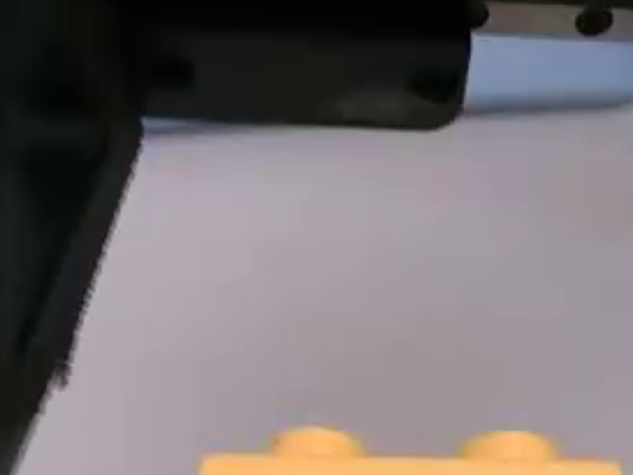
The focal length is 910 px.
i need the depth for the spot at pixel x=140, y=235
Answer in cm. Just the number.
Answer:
44.9
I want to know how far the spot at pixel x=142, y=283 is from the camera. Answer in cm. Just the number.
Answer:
42.5
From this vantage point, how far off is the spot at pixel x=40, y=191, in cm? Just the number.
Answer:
9.9
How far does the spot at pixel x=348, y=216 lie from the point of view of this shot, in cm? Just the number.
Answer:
45.1
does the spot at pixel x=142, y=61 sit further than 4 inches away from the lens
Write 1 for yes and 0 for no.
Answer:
1
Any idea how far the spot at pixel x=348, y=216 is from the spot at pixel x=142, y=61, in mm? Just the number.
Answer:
313
